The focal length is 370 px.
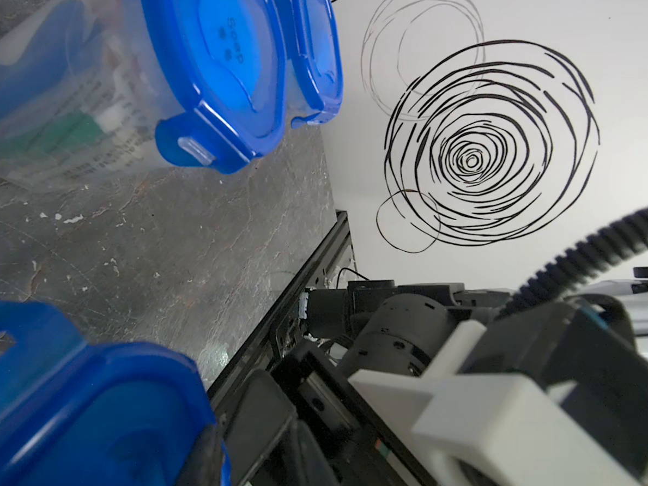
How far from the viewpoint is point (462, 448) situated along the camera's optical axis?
86 mm

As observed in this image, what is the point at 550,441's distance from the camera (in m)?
0.08

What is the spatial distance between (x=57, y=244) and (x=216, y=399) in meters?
0.20

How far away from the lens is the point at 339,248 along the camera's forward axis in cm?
70.6

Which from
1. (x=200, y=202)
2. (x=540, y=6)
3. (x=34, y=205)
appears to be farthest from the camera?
(x=540, y=6)

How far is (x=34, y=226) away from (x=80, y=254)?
0.108 feet

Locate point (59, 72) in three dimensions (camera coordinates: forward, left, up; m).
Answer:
(0.114, 0.096, 0.058)

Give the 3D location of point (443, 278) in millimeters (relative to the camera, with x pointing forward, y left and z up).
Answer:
(782, -223, -63)

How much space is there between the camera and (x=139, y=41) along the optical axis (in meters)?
0.10

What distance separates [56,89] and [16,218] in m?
0.10

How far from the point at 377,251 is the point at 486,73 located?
1.142 ft

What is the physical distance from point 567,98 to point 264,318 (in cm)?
55.7

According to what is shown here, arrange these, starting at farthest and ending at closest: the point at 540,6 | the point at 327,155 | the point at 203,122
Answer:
the point at 327,155, the point at 540,6, the point at 203,122

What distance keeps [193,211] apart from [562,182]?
612 millimetres

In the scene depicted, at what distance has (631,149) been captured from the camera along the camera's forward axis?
0.64 meters

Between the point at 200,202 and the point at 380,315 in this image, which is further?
the point at 200,202

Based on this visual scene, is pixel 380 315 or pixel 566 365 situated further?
pixel 380 315

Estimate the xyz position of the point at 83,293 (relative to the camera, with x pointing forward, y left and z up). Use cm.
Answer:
(20.6, 15.1, -3.0)

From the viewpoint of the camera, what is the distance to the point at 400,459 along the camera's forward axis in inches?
5.80

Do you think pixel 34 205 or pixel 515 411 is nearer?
pixel 515 411

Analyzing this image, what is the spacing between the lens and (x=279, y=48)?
0.16 meters

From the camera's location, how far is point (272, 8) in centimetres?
15.6

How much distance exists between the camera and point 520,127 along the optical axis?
2.160 feet
